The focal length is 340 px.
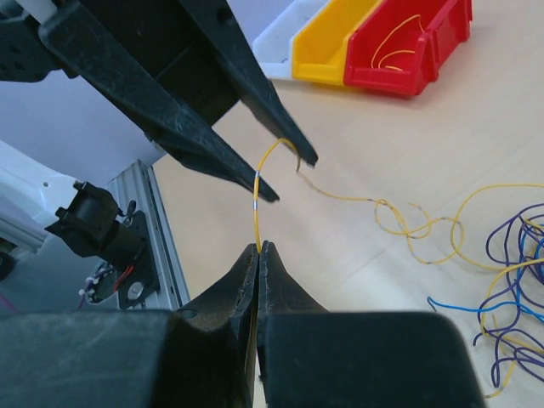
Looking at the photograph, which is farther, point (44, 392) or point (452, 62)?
point (452, 62)

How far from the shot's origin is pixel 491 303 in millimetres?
283

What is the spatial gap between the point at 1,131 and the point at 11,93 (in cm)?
8.4

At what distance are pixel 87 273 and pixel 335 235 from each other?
0.461 m

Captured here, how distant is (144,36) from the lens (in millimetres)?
151

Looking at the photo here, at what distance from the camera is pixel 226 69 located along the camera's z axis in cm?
16.3

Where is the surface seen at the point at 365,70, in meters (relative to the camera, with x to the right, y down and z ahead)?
(0.136, -0.201, 0.496)

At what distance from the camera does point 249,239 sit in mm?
460

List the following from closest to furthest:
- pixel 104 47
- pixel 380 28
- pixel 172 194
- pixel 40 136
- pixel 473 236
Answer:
1. pixel 104 47
2. pixel 473 236
3. pixel 380 28
4. pixel 172 194
5. pixel 40 136

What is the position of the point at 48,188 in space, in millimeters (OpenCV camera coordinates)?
(-288, -23, 426)

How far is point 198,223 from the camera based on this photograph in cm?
53.2

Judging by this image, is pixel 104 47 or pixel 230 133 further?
pixel 230 133

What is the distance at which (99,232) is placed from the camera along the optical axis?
46.8 centimetres

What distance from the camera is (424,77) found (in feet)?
1.507

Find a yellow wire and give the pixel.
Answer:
(257, 208)

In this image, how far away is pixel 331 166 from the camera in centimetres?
47.1

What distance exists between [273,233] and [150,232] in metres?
0.240

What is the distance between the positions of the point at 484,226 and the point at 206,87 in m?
0.294
